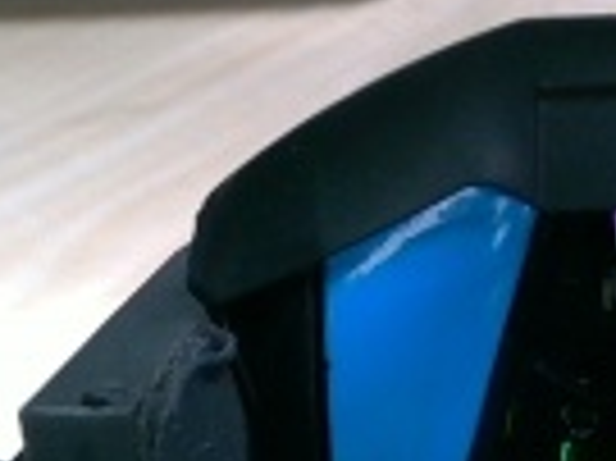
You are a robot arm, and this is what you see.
Q: Give me the range from the camera to the spot at pixel (362, 371). Round it. Don't use digits.
A: three inches
Q: Guess how far the spot at pixel (326, 89) is from the lens. Round it. Don't use digits.
A: ten inches
Q: distance camera the spot at pixel (399, 225)
Round it. Don't use digits.
A: three inches
